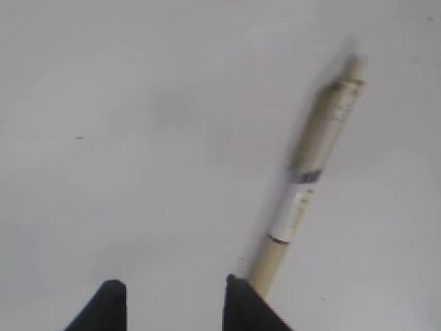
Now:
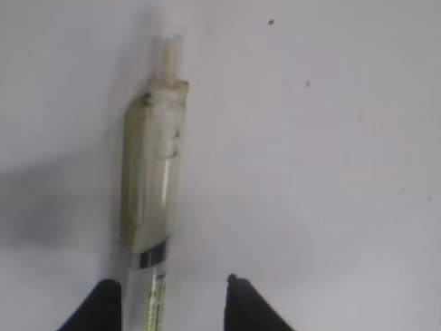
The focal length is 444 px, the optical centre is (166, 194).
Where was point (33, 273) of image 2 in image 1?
[232, 174]
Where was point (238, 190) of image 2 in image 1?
[367, 152]
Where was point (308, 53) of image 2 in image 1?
[431, 81]
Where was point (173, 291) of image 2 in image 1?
[307, 206]
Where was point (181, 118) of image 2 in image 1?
[352, 101]
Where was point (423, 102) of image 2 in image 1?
out of view
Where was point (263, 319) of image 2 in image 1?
on the gripper
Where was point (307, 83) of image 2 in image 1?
[426, 98]
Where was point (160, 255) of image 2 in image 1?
[314, 178]
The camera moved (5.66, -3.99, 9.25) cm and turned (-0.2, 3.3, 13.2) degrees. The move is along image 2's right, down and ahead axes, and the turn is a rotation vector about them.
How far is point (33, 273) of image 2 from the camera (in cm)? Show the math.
In image 1: (232, 174)
Lens distortion: small
Without the rotation = (232, 174) rotated by (0.2, -3.3, -13.2) degrees = (200, 161)
Shift in x = 200 − 33 = 167 px
Pixels from centre = 200 − 166 = 34 px
Depth = (focal length × move right − pixels from centre × move ahead) ÷ shift = (444 × 5.66 − 34 × 9.25) ÷ 167 = (2513.04 − 314.5) ÷ 167 = 2198.54 ÷ 167 = 13.2 cm
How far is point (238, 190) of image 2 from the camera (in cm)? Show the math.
In image 1: (367, 152)
Lens distortion: small
Without the rotation = (367, 152) rotated by (0.2, -3.3, -13.2) degrees = (323, 111)
Shift in x = 323 − 238 = 85 px
Pixels from centre = 323 − 166 = 157 px
Depth = (focal length × move right − pixels from centre × move ahead) ÷ shift = (444 × 5.66 − 157 × 9.25) ÷ 85 = (2513.04 − 1452.25) ÷ 85 = 1060.79 ÷ 85 = 12.5 cm
